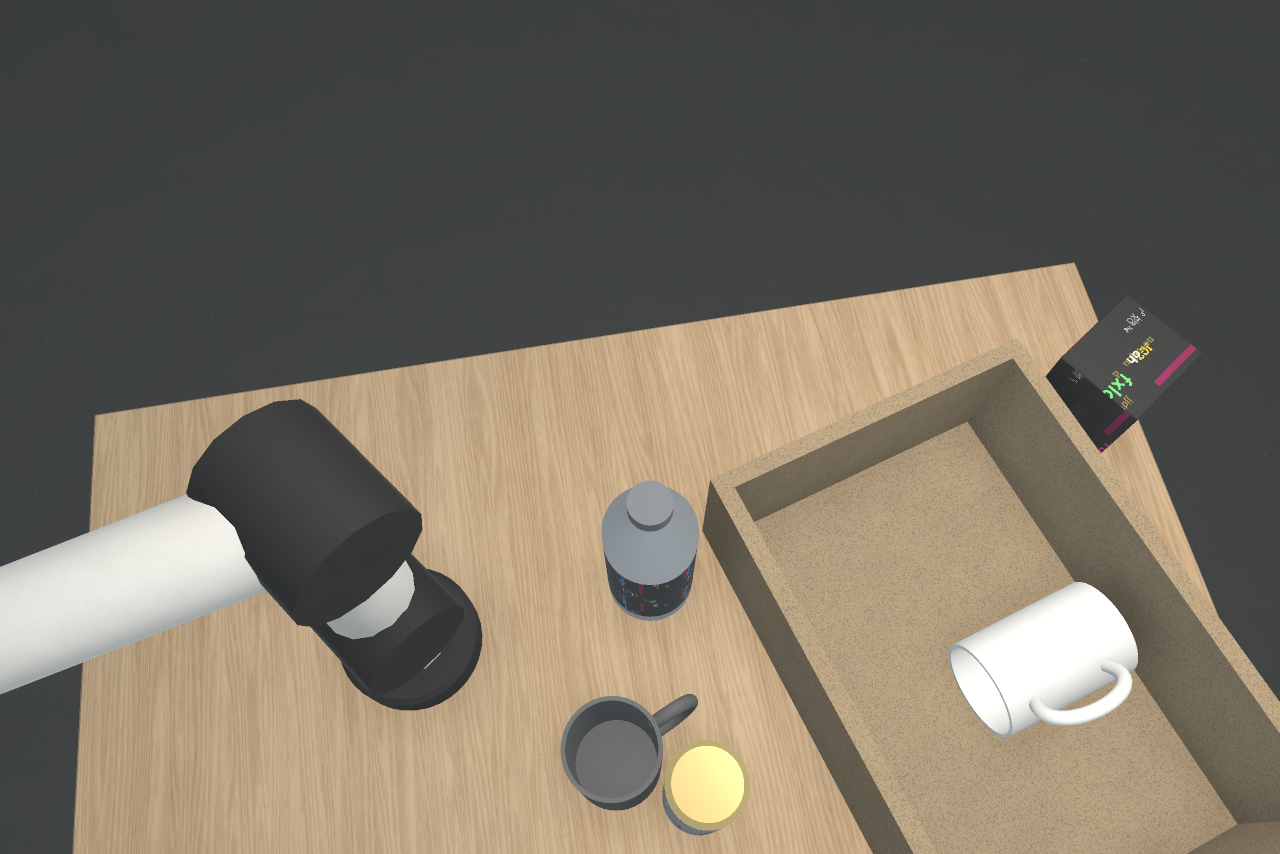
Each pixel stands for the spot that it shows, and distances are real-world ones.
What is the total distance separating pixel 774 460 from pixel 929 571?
0.185 m

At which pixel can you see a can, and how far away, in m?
(705, 787), 0.613 m

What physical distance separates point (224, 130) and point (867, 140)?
3.766ft

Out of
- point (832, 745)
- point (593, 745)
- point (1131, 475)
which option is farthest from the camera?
point (1131, 475)

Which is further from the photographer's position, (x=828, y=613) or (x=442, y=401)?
(x=442, y=401)

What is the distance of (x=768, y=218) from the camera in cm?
170.3

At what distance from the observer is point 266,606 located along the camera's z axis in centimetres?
79.7

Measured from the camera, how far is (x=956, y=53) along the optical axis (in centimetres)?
184.5

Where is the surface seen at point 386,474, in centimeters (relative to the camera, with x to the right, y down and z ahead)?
(-21.4, 4.0, 84.1)

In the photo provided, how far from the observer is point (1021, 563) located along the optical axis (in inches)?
31.57

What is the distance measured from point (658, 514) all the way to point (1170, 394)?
1.249m

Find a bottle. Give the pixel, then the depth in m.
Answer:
(650, 550), 0.654 m

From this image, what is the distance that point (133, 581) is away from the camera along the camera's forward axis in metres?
0.485

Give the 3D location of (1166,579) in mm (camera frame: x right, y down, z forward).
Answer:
(359, 104, 681)

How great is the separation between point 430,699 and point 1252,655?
1.219 meters

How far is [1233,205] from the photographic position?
5.592 ft

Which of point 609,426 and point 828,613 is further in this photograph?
point 609,426

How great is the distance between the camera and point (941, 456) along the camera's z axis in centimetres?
83.9

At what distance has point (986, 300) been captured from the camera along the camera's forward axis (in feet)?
2.961
